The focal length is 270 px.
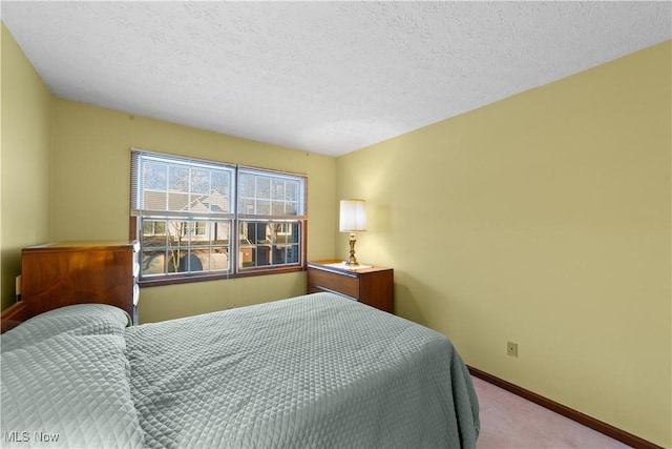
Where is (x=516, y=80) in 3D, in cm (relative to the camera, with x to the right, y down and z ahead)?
(135, -108, 203)

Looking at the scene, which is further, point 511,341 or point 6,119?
point 511,341

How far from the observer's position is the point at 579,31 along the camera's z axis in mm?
1521

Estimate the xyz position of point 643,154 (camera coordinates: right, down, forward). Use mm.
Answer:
(1899, -435, 1679)

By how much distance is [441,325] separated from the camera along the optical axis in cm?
276

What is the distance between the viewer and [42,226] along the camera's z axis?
214cm

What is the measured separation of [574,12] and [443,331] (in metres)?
2.55

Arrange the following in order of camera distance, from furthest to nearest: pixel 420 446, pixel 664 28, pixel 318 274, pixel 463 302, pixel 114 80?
pixel 318 274
pixel 463 302
pixel 114 80
pixel 664 28
pixel 420 446

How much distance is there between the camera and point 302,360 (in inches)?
52.7

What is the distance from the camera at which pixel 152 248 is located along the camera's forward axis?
2.83 metres

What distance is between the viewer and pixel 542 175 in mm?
2100

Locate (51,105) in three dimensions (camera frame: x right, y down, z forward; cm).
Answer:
(-240, -100, 229)

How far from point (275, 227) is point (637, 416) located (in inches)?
139

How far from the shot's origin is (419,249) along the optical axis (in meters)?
2.98

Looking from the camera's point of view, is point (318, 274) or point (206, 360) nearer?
point (206, 360)

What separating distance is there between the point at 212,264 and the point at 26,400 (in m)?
2.42

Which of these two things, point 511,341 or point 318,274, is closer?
point 511,341

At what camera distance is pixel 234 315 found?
6.33 ft

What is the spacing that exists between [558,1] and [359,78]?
1.13 metres

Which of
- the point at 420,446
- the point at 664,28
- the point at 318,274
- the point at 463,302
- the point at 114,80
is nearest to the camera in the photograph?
the point at 420,446

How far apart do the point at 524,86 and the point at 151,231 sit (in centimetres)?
365

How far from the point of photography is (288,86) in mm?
2129

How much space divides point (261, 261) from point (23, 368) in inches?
103
